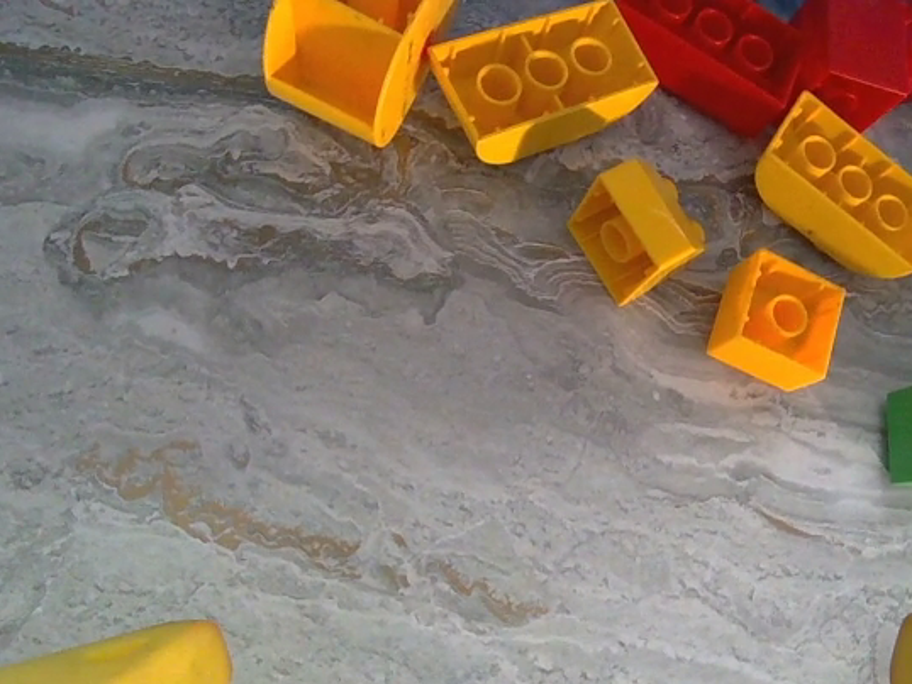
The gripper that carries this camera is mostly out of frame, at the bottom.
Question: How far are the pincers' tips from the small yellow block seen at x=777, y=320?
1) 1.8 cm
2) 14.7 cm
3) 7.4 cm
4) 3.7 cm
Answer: 2) 14.7 cm

